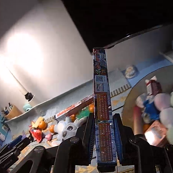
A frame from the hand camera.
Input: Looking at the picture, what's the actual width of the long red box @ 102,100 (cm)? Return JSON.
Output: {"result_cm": 1.7}
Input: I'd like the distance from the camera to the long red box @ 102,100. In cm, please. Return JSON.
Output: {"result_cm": 12.2}
